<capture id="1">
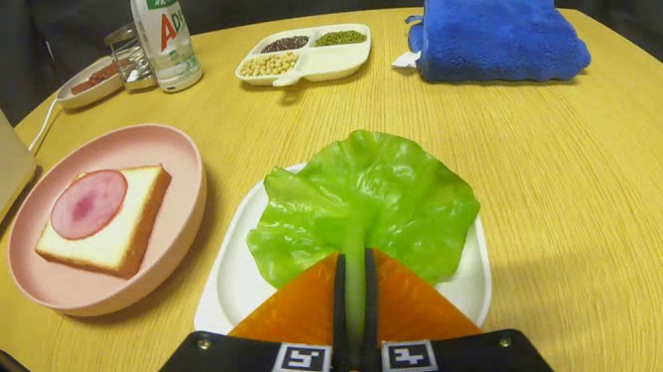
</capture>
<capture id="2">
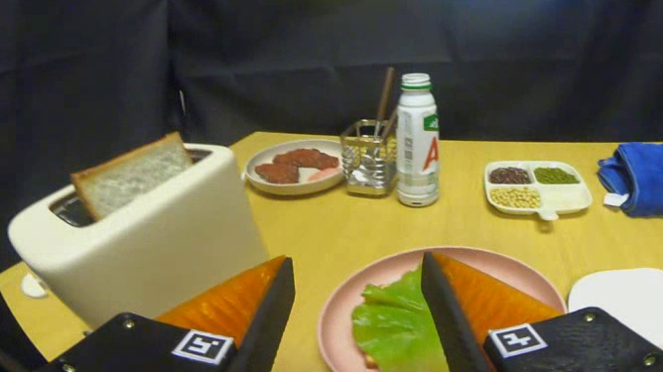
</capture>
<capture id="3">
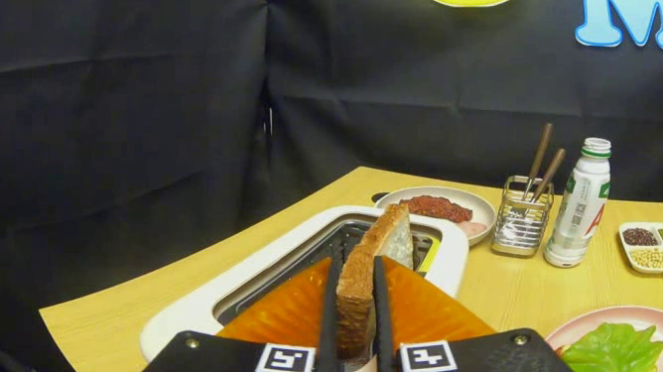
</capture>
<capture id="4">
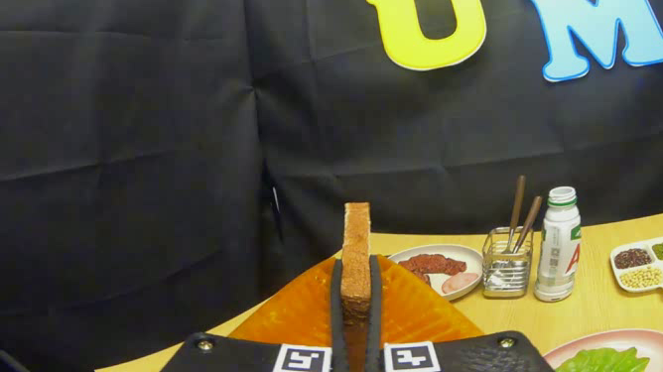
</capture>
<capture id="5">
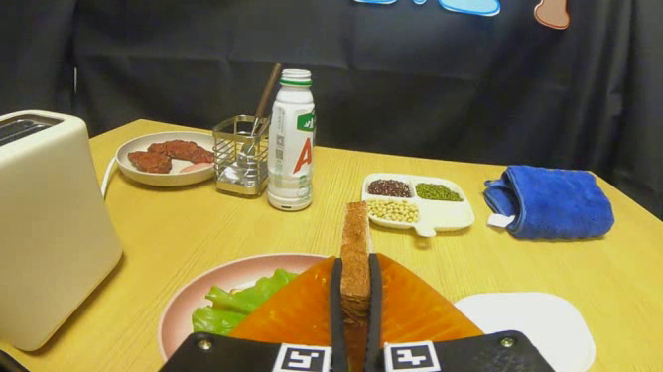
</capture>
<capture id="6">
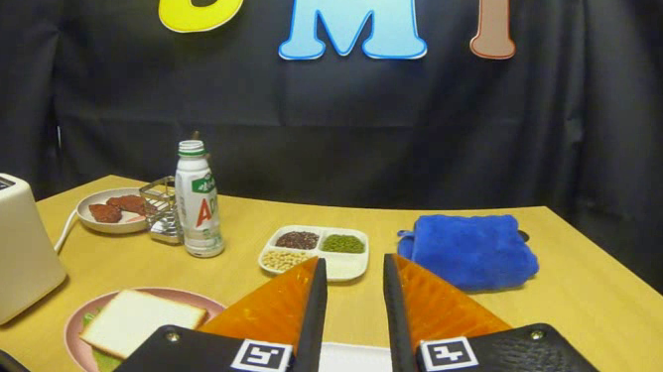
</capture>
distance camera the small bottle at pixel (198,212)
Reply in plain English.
It's roughly 18 in from the lens.

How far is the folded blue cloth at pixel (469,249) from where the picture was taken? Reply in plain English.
Close to 16 in.

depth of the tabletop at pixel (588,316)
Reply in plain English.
Roughly 11 in from the viewpoint.

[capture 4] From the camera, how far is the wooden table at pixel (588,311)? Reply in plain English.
Approximately 13 in.

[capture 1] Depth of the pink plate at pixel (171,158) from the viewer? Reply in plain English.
Maybe 10 in.

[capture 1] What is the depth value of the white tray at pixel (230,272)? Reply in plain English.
It's 7 in away.

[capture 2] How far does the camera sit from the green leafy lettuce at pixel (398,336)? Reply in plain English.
About 9 in from the camera.

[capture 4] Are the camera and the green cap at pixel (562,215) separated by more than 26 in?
No

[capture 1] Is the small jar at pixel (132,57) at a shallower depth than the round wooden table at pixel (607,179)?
No

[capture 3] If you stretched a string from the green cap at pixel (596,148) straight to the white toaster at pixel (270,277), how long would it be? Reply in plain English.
They're about 15 in apart.

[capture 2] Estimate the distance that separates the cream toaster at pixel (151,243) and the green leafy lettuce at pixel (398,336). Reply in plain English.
Just about 8 in.

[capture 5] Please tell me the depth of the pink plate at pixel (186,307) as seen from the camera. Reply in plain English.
About 9 in from the camera.

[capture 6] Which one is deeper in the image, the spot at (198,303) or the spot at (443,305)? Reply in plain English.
The spot at (198,303).

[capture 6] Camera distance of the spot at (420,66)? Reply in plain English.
About 28 in from the camera.

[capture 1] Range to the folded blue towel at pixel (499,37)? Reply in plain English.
Around 9 in.

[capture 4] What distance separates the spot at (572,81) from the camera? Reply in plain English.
Its depth is about 22 in.

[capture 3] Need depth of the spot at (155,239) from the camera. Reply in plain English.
29 in or so.

